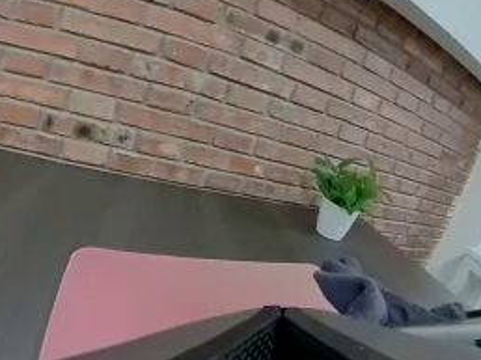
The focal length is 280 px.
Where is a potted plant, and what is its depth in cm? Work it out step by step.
Location: (347, 183)
Endpoints: (323, 198), (375, 198)
Size in the image = 375 - 323 = 52 px
Physical size ~ 13.3 cm
Depth = focal length * physical size / size in the image = 280 * 13.3 / 52 = 71.6 cm
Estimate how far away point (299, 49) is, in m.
0.716
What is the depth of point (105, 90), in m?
0.577
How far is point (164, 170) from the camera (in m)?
0.695
